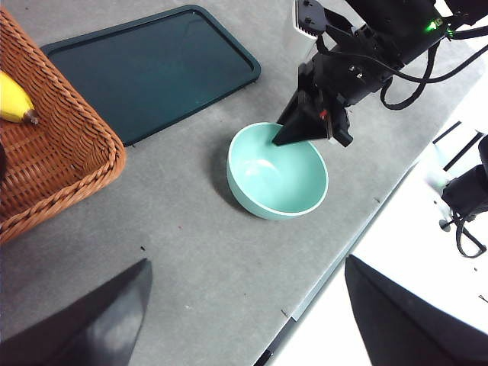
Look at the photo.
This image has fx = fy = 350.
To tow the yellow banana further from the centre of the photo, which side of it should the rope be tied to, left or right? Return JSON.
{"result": "left"}

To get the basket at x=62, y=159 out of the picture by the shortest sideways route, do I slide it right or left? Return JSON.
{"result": "left"}

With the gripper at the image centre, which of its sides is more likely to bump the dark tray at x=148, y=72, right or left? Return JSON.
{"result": "left"}

